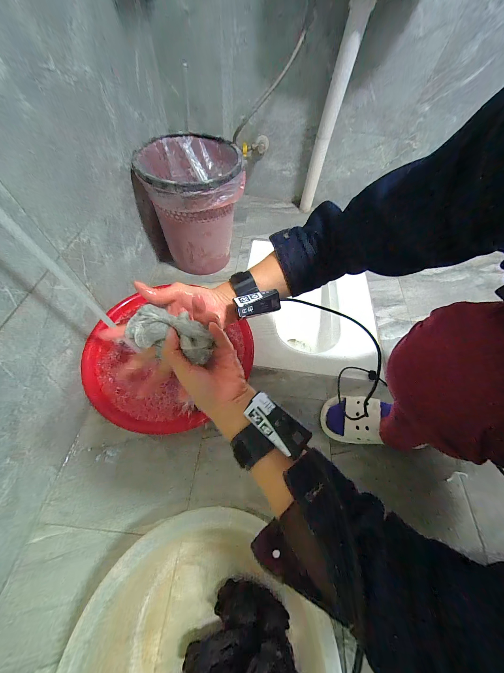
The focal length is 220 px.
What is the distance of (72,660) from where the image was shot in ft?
0.864

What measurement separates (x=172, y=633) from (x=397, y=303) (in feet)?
3.156

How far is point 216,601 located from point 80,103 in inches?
35.19

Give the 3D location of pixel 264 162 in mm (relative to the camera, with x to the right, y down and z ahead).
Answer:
(49, -703, 900)

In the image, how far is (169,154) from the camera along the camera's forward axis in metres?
0.616

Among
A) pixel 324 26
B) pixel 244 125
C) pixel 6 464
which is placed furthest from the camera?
pixel 244 125

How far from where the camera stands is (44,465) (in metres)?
0.422

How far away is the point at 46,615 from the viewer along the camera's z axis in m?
0.359

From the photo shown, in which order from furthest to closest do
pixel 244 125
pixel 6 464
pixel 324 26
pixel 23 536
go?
pixel 244 125 → pixel 324 26 → pixel 23 536 → pixel 6 464

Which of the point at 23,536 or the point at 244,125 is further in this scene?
the point at 244,125

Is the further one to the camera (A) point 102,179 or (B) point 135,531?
(A) point 102,179

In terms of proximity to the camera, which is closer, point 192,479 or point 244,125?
point 192,479

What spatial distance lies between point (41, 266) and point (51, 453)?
35.2cm

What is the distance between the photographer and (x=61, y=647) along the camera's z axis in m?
0.343

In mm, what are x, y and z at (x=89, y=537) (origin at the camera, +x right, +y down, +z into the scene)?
(-303, 372, 414)

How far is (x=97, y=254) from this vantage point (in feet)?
1.559

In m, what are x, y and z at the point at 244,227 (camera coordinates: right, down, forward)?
(-0.030, -0.447, 0.914)

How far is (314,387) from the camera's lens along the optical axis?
23.43 inches

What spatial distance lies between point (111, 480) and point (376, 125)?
131.0cm

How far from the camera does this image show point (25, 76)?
306 millimetres

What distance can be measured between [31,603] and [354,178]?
146.1 centimetres

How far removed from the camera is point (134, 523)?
1.393ft

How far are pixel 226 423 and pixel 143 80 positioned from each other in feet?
2.943
